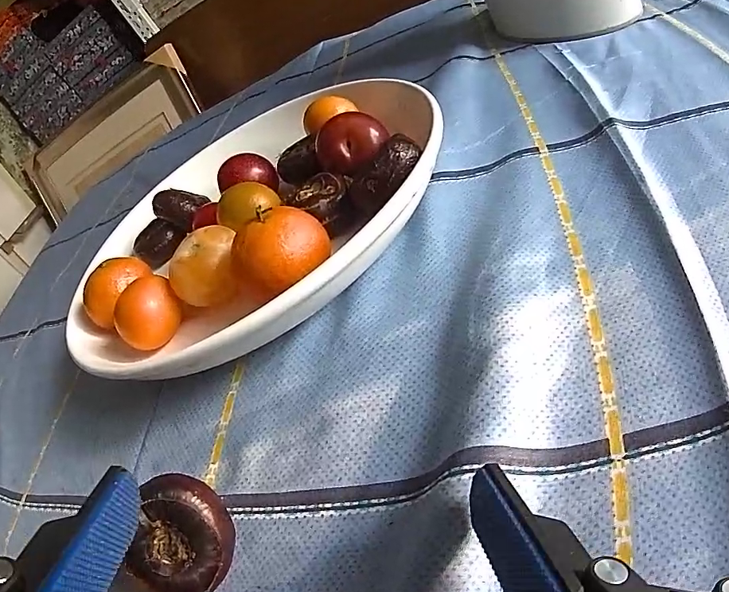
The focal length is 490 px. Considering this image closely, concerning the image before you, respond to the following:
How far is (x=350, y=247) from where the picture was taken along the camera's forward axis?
7.19 inches

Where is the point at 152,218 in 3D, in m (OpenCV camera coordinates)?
(-0.162, -0.063, 0.352)

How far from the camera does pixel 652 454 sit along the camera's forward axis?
118 mm

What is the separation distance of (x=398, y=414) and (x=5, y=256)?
5.050 ft

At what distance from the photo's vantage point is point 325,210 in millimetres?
235

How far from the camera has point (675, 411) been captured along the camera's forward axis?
123 mm

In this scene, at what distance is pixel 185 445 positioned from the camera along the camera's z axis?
0.203 m

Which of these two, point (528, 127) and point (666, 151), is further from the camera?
point (528, 127)

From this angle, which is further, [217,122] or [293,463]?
[217,122]

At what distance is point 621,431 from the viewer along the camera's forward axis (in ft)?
0.420

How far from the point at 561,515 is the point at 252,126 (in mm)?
351

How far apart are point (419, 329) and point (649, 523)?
113 mm

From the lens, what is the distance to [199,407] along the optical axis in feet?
0.708

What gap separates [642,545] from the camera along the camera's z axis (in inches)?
4.02

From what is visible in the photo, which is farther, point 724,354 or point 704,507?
point 724,354

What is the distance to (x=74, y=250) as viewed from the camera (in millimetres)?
496

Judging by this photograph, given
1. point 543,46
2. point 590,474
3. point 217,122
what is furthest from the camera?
point 217,122

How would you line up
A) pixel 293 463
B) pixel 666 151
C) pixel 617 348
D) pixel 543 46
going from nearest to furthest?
pixel 617 348, pixel 293 463, pixel 666 151, pixel 543 46

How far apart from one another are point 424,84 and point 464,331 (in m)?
0.260

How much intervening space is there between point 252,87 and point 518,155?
466 millimetres

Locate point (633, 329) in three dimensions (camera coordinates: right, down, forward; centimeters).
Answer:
(9.2, 0.9, 14.9)

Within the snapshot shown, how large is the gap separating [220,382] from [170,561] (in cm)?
9.7

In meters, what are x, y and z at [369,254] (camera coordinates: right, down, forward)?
(0.002, -0.017, 0.195)
